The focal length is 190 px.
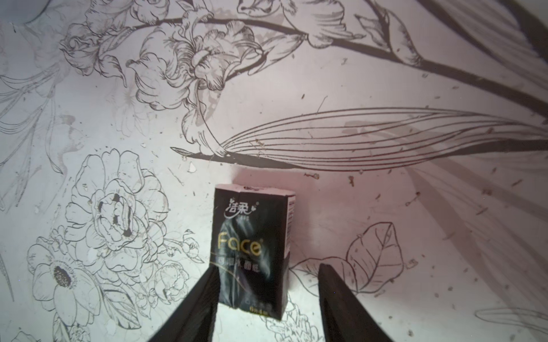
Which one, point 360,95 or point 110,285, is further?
point 110,285

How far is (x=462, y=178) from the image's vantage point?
0.102 meters

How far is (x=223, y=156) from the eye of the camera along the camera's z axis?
5.41 inches

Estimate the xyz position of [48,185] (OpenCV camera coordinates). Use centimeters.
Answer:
(-20.9, 1.6, 18.2)

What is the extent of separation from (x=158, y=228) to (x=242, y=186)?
0.081 meters

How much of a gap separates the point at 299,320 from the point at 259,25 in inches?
7.23

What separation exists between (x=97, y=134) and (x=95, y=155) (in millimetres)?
17

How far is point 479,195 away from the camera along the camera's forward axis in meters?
0.100

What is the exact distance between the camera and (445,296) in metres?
0.102

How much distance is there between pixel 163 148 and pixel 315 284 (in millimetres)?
141

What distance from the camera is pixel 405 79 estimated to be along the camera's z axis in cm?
11.1

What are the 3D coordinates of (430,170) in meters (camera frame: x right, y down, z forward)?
(0.089, 0.001, 0.106)

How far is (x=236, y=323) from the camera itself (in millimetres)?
132

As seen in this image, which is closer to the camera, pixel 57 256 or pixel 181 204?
pixel 181 204

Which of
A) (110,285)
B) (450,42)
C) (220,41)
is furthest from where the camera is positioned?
(110,285)

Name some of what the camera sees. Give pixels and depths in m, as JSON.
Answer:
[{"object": "table", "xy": [88, 103], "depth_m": 0.172}]

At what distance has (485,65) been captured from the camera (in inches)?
3.99

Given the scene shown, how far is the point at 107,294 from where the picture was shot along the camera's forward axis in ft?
0.528
